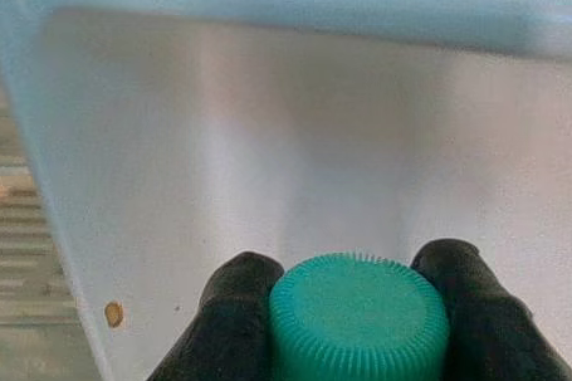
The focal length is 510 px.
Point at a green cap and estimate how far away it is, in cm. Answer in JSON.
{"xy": [360, 325], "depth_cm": 7.7}
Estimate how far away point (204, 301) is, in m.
0.08
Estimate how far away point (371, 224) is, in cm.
19.8
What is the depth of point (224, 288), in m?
0.08
